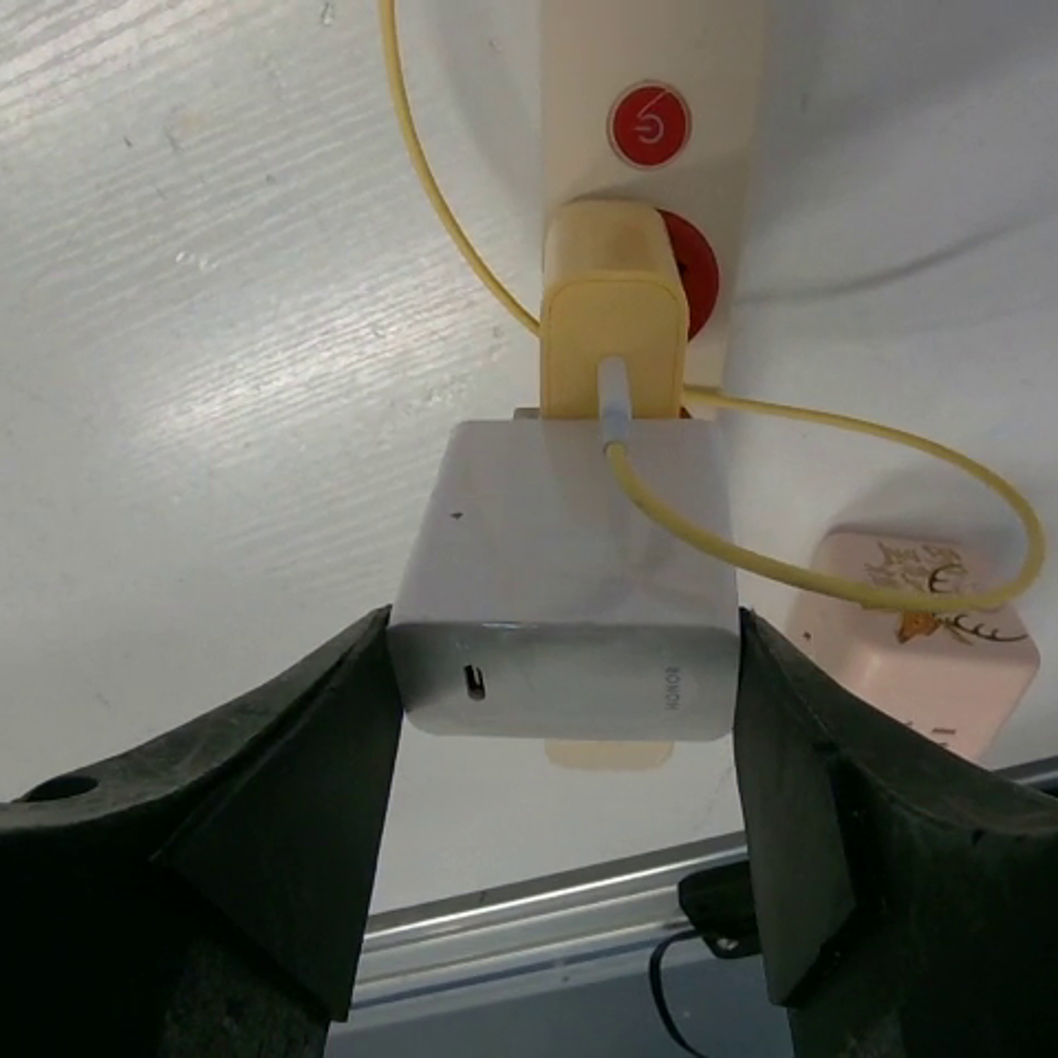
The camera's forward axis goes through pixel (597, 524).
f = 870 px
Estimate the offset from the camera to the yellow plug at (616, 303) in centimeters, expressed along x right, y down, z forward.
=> (0.4, -4.0, 15.8)
